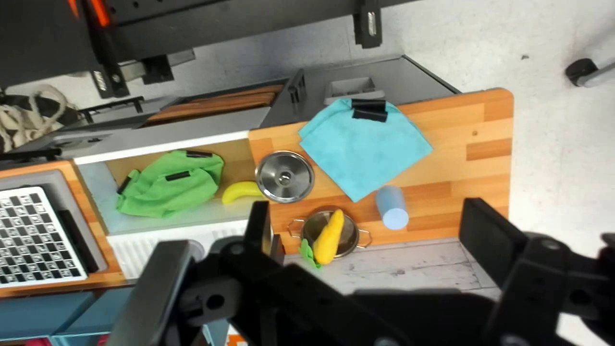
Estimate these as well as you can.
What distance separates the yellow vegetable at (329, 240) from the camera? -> 22.7 inches
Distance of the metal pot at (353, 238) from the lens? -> 24.2 inches
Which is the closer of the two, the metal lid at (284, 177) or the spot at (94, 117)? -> The metal lid at (284, 177)
